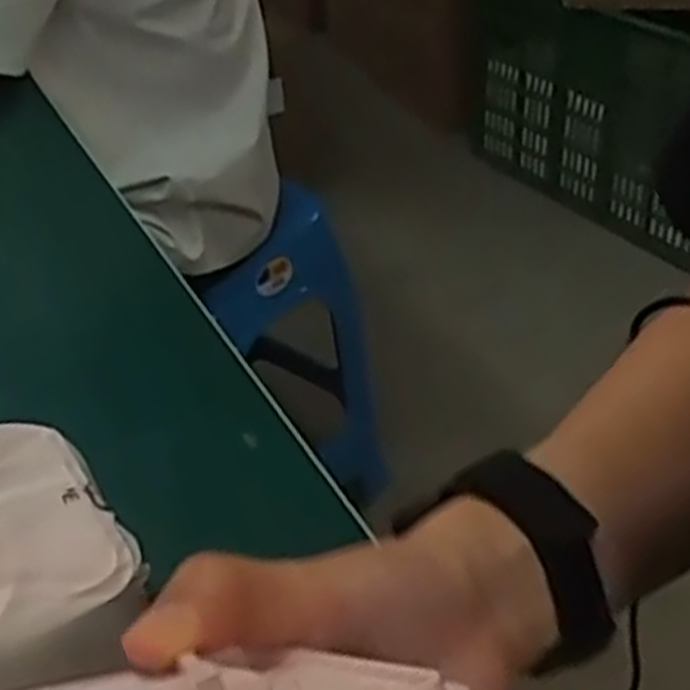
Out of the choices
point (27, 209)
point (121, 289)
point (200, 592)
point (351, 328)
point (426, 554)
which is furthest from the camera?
point (351, 328)

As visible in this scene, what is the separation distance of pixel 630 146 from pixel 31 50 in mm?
1332

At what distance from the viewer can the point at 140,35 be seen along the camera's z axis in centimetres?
91.1

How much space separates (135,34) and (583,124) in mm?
1229

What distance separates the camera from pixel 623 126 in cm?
189.7

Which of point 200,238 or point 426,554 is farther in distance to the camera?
point 200,238

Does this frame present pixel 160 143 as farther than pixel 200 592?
Yes

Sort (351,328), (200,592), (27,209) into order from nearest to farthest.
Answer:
(200,592) < (27,209) < (351,328)

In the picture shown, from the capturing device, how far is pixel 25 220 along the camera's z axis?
3.052 ft

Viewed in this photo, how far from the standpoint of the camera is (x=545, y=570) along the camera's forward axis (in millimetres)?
326

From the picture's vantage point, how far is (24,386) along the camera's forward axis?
3.493 ft

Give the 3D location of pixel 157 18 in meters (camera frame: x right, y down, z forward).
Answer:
(-0.168, -0.294, 0.921)

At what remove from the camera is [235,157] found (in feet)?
3.23

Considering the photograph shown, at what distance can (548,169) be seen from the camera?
2.09m

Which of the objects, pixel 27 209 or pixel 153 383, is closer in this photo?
pixel 27 209

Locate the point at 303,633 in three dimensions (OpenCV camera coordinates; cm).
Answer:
(-1.1, 7.0, 26.0)

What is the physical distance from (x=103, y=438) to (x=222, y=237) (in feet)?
0.89

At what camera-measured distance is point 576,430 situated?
389 millimetres

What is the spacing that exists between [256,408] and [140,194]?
1.025ft

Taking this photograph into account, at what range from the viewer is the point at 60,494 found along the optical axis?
14.54 inches

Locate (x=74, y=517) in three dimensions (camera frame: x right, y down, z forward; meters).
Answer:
(-0.094, 0.060, 0.362)

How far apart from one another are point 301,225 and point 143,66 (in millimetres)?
319

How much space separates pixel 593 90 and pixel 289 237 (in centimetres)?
93.7
